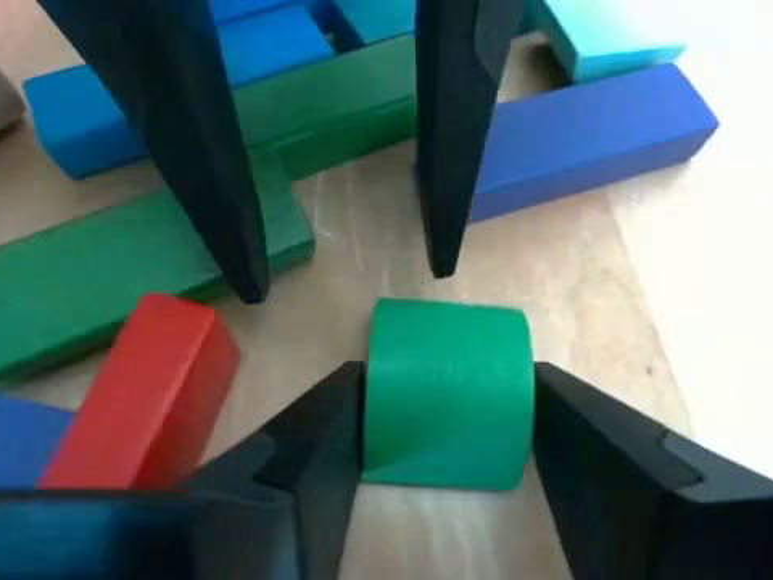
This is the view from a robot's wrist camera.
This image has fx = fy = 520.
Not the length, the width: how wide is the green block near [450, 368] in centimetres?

3 centimeters

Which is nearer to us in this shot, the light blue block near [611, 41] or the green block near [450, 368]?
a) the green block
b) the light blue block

a) the green block

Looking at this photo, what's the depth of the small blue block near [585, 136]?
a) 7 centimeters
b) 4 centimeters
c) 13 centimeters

c) 13 centimeters

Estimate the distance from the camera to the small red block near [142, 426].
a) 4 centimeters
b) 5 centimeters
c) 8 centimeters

c) 8 centimeters

